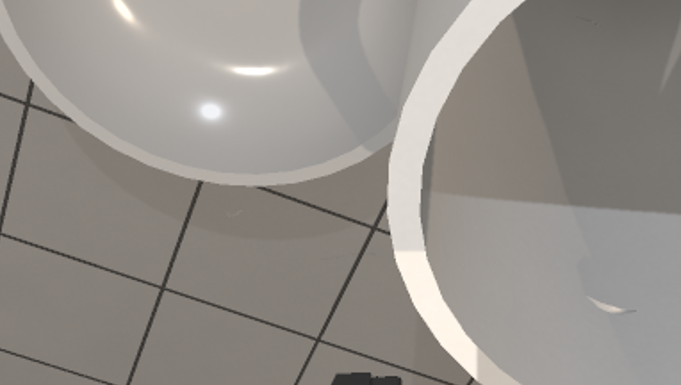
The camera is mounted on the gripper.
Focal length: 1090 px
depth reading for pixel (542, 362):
0.116 metres
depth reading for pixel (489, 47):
0.154 metres
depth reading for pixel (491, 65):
0.152 metres
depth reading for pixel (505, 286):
0.121 metres
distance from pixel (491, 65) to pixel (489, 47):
0.004 metres
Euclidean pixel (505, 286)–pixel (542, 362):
0.010 metres
